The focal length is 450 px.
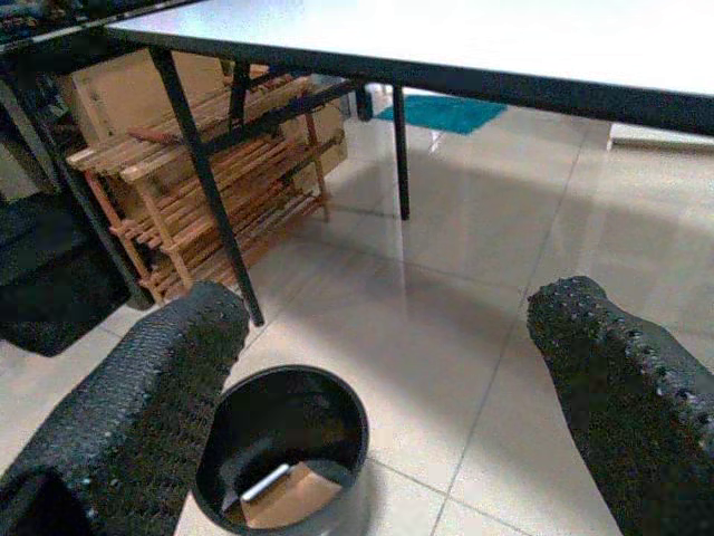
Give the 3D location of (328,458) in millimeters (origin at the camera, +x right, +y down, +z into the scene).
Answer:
(-53, 345, 812)

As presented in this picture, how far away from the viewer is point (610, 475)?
0.07 meters

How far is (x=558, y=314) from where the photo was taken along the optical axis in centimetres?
9.2

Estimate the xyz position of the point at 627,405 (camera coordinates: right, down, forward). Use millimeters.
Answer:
(41, 22, 70)

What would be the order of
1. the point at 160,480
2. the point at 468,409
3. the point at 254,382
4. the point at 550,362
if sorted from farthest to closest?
the point at 468,409 → the point at 254,382 → the point at 550,362 → the point at 160,480

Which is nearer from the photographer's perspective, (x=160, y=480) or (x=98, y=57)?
(x=160, y=480)

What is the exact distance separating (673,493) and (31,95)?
118.1cm

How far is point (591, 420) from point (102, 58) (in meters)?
1.24

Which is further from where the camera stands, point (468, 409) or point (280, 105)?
point (280, 105)

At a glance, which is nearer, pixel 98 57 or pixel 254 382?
pixel 254 382

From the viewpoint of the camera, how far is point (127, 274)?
44.93 inches

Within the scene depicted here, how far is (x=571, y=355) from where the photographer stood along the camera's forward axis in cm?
8.7

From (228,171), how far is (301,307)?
42.5cm

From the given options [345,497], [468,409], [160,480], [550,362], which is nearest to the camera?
[160,480]

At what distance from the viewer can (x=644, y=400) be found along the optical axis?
6.6cm

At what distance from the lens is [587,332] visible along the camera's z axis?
3.21 inches

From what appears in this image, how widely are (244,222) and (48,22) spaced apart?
623 millimetres

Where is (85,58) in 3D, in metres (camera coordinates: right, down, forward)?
(-0.601, -0.455, 0.998)

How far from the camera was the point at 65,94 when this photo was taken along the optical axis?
99.8cm

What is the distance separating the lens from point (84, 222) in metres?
1.09

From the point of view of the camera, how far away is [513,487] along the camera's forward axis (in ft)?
2.57

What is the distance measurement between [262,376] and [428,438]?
0.35m

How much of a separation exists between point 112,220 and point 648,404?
46.51 inches
